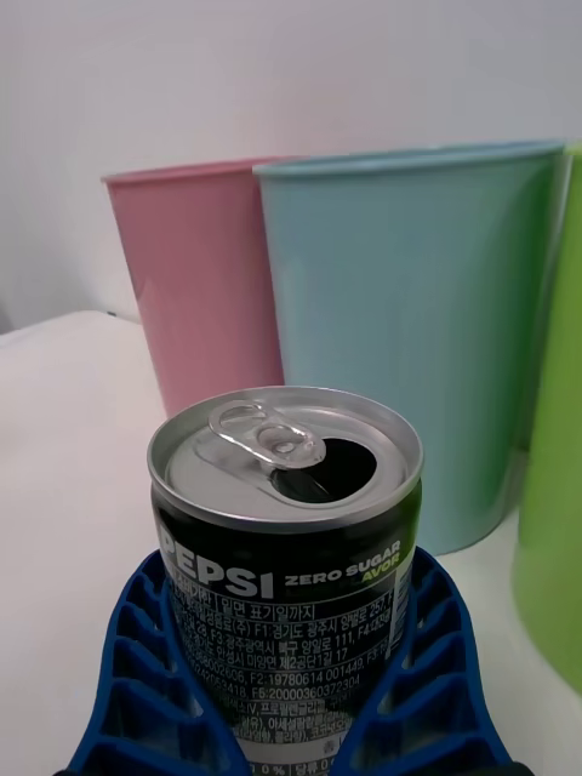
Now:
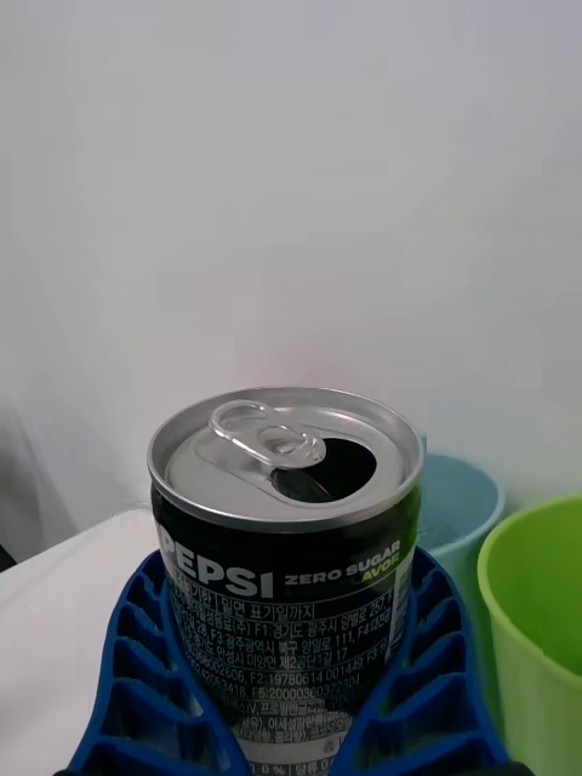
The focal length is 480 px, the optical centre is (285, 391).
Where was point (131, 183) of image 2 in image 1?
out of view
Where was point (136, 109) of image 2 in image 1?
out of view
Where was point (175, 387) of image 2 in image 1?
[136, 128]
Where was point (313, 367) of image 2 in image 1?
[319, 50]
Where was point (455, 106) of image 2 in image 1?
out of view
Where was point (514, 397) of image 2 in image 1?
out of view
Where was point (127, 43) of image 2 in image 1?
out of view
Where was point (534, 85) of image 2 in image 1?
out of view
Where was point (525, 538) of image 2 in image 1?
out of view
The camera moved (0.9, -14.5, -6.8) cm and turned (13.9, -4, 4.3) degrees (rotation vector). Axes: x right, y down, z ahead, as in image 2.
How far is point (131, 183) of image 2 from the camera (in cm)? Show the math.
Match in image 1: out of view, so can't triangulate
Estimated depth ≈ 60.9 cm
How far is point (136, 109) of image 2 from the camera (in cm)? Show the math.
Match in image 1: out of view, so can't triangulate
Estimated depth ≈ 55.7 cm
